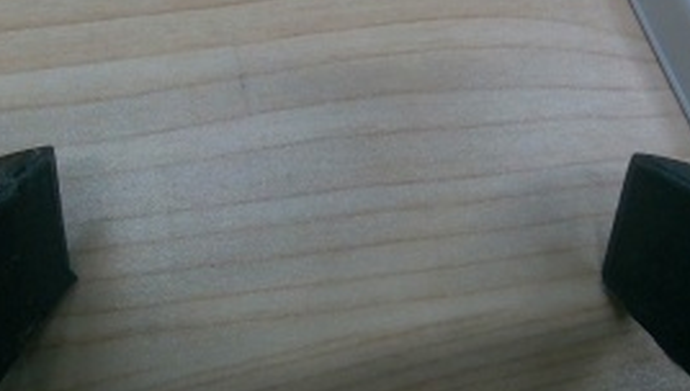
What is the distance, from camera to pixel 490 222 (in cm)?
10.5

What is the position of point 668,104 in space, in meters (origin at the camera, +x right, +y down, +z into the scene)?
(0.064, -0.018, 0.117)

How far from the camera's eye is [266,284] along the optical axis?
0.315 feet

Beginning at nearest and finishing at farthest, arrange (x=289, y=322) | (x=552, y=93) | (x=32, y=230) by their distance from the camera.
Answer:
(x=32, y=230)
(x=289, y=322)
(x=552, y=93)

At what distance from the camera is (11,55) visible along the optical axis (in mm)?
106

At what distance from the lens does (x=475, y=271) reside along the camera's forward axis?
10.1cm

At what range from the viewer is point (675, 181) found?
3.03 inches

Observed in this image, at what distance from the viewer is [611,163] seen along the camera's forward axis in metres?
0.111

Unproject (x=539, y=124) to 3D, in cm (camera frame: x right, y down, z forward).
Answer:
(3.7, -1.4, 11.3)

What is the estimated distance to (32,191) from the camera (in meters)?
0.072

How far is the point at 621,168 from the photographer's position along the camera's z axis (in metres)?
0.111

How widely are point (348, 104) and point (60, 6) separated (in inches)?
2.57

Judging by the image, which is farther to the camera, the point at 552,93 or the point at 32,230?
the point at 552,93

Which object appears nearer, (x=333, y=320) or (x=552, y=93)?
(x=333, y=320)

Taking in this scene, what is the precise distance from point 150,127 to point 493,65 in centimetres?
7.0

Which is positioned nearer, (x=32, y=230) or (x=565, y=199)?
(x=32, y=230)

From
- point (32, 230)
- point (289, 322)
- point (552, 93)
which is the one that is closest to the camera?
point (32, 230)

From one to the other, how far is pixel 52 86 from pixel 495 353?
9.5 cm

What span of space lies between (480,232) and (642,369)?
33mm

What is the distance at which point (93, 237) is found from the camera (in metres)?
0.095

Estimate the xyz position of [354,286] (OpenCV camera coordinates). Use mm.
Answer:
(1, 15, 98)

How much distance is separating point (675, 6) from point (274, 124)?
0.281 ft

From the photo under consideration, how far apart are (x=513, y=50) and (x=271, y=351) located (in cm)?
7.7
